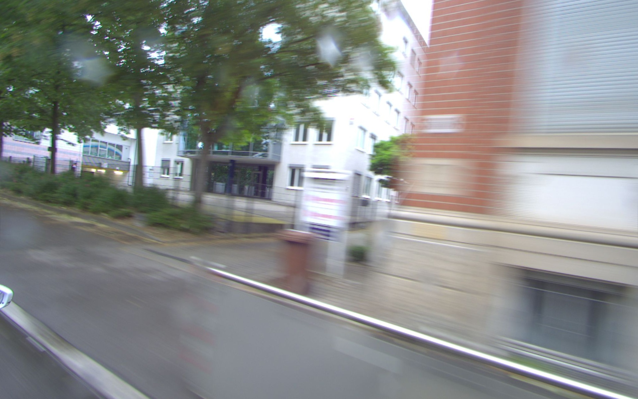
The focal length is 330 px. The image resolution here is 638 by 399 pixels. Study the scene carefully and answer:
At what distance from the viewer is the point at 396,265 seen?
3.68 m

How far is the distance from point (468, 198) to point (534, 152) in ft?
2.51

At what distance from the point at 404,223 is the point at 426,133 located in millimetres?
1006

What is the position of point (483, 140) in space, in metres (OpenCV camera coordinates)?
(1.75, -0.70, 3.52)

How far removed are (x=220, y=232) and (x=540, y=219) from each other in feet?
25.6

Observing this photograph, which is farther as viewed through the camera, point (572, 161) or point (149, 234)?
point (149, 234)

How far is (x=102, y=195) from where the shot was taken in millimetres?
10034

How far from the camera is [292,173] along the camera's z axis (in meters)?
26.7

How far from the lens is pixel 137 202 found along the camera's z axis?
9.47 meters

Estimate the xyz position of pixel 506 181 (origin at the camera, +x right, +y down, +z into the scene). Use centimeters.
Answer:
(196, -28, 346)

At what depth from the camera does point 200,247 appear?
782 cm

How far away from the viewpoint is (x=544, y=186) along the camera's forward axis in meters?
3.30

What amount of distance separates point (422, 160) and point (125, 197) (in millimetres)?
9823

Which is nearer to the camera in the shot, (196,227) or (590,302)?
(590,302)

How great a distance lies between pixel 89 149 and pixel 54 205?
37794mm

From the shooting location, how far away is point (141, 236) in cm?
797

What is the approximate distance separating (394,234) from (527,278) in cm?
139

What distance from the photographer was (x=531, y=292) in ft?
11.0

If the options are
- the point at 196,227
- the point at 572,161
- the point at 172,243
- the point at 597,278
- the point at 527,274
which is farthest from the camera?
the point at 196,227

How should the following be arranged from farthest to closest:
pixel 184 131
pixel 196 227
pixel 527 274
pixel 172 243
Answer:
pixel 184 131 > pixel 196 227 > pixel 172 243 > pixel 527 274

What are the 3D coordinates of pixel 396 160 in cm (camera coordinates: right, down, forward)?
(440, -264, 1889)

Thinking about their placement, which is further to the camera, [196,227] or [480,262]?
[196,227]

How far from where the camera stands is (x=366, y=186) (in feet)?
85.4
